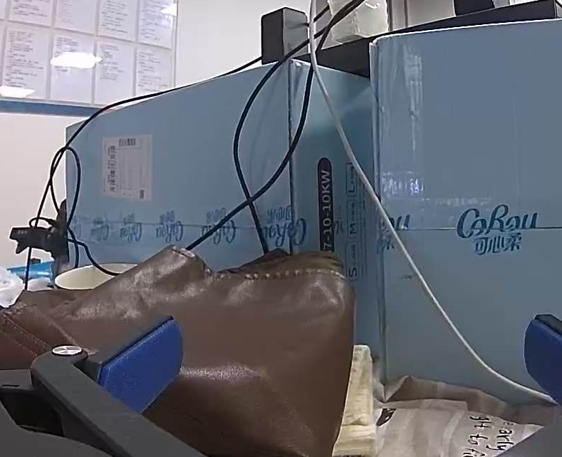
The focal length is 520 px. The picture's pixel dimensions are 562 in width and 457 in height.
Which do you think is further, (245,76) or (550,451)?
(245,76)

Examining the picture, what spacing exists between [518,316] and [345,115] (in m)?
0.231

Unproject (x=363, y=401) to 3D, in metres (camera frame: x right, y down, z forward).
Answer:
(0.046, 0.101, 0.296)

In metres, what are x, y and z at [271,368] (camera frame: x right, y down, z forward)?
(-0.006, 0.071, 0.263)

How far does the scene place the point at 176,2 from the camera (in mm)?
2624

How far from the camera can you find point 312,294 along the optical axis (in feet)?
1.150

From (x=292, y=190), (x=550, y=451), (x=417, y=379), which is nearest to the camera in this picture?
(x=550, y=451)

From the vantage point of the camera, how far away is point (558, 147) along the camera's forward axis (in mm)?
307

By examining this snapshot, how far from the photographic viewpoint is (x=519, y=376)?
0.326 meters

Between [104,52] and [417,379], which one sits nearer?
[417,379]

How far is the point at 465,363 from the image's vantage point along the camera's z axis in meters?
0.347

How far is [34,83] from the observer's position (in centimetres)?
211.2

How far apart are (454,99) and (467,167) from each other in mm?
48

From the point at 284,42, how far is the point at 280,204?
226 millimetres

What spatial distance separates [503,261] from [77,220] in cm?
59.7

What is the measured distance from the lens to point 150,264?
1.307 feet

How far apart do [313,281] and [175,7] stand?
8.623 feet

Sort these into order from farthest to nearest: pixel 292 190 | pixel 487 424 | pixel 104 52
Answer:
pixel 104 52 → pixel 292 190 → pixel 487 424

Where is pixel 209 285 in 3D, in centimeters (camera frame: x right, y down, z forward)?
(-5.1, 4.1, 37.8)

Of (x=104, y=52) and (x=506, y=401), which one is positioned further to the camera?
(x=104, y=52)

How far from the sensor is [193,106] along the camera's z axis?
0.529m

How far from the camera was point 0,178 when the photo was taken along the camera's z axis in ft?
6.643

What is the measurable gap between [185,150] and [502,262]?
339 millimetres
